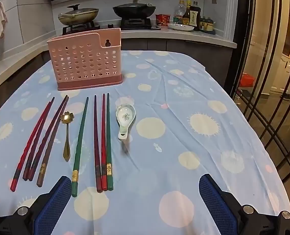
Q: Who is nearer to the camera, the pink perforated utensil holder at (86, 62) or the blue patterned cloth at (186, 140)?
A: the blue patterned cloth
Q: Guess how far the white ceramic spoon at (126, 120) is from the lens. Measure in inches. Roughly is fine.
A: roughly 12 in
Q: Guess how far the gold flower-head spoon at (66, 133) is from the lens. Measure in inches. Roughly is fine.
A: roughly 10 in
Q: Work out how much farther point (157, 3) lies from the camera than point (74, 117) does. Measure in inches. Roughly is fine.
A: roughly 35 in
Q: Can you tell if point (115, 133) is more than 20 in away from the camera?
A: no
Q: depth of point (58, 138)
Measure in inches. Roughly is fine.
A: roughly 10 in
Q: Point (65, 8): how much farther than point (265, 129)? Measure in inches. Roughly is fine.
A: roughly 11 in
Q: Work out how far point (191, 211) is from the camera's viewpoint. Measure in inches. Roughly is fine.
A: roughly 6 in
